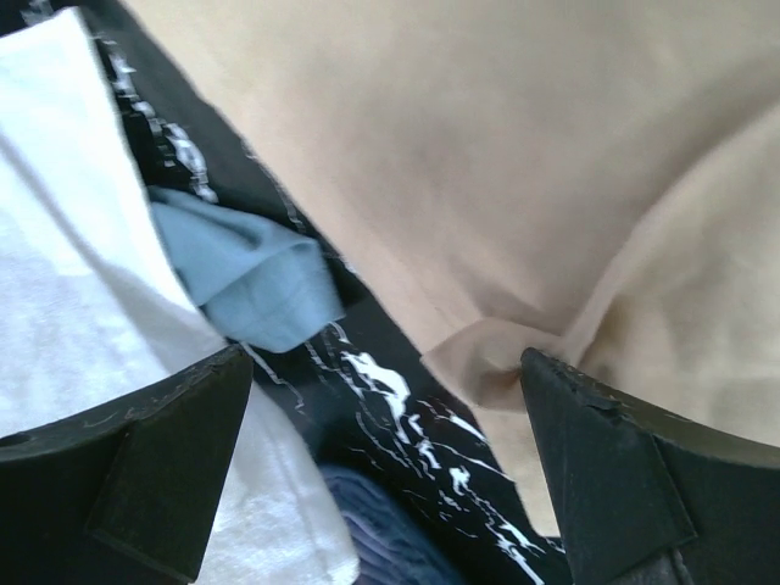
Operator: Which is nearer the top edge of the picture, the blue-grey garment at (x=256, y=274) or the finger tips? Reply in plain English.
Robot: The blue-grey garment at (x=256, y=274) is closer to the top edge than the finger tips.
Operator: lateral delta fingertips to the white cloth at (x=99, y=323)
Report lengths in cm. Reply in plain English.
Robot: My estimate is 14.5 centimeters left.
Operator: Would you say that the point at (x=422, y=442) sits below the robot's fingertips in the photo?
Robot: Yes.
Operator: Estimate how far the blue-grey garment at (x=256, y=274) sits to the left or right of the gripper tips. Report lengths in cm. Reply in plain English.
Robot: It's 6.7 centimeters left.
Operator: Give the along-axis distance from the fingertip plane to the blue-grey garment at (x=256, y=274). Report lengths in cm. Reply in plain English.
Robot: Something like 8.1 centimeters.
